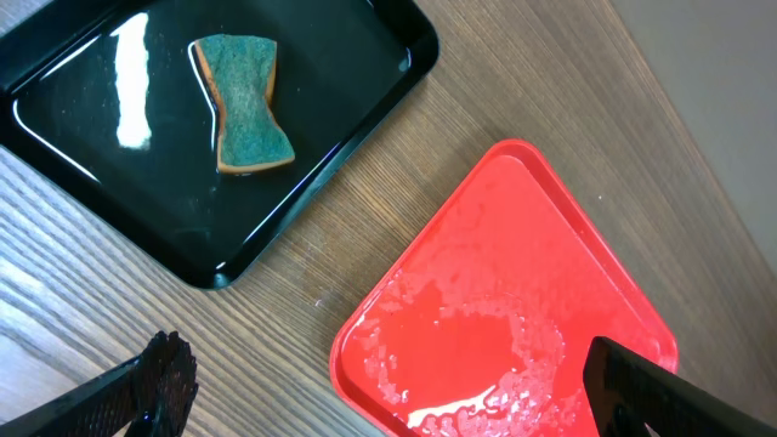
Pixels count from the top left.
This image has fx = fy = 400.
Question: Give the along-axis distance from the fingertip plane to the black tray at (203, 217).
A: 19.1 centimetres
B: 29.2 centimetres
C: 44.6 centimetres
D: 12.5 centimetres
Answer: A

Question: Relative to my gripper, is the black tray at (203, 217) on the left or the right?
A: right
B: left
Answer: B

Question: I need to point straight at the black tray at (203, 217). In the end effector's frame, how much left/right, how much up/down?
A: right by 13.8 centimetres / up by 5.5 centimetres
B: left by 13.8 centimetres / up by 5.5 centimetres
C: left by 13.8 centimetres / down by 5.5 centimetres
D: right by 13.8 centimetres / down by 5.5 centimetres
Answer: C

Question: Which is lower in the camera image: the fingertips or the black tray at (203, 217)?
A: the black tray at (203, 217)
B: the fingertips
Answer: B

